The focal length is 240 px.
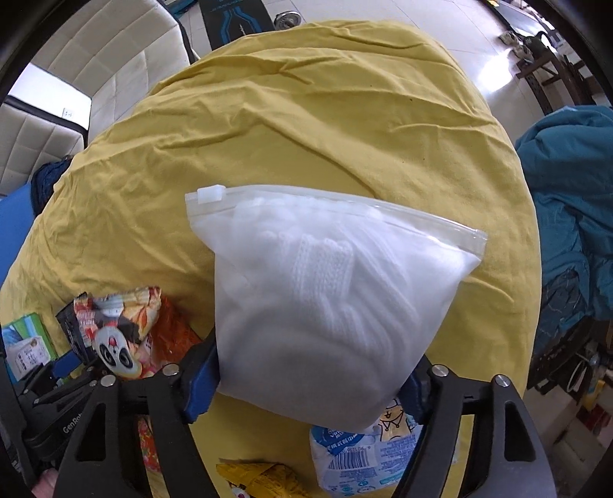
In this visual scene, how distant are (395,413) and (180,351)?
4.31 inches

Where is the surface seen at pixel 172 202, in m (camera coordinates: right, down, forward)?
(-0.058, -0.025, 0.089)

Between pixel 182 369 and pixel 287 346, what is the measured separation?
0.041m

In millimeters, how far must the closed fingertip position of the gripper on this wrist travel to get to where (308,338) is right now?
58

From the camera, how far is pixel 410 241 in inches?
2.79

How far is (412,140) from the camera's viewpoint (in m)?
0.080

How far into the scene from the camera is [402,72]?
0.077 m

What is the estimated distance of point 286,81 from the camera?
8.4cm

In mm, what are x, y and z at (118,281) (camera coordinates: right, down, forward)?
(-102, 12, 98)

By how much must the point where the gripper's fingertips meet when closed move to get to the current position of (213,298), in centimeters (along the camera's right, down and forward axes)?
(-4.1, -2.0, -3.3)

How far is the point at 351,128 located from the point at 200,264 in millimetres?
84

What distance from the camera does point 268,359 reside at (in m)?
0.078

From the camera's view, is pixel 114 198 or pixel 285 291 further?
pixel 114 198

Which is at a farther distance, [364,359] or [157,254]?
[157,254]

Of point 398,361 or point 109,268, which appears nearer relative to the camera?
point 398,361

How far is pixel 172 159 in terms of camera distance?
0.086 meters

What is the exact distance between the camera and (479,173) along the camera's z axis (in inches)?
3.13

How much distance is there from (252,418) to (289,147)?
138 mm

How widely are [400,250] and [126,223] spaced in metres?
0.123

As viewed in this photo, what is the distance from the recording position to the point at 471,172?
8.0cm

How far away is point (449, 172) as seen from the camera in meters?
0.080

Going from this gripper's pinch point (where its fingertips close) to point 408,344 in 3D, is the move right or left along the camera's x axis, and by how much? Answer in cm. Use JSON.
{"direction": "right", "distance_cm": 3.4}

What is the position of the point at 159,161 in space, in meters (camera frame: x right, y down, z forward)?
(-0.067, -0.046, 0.087)

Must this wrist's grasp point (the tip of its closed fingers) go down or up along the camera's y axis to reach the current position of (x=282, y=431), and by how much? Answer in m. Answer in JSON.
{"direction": "down", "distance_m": 0.061}

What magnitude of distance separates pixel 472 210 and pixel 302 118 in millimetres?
82
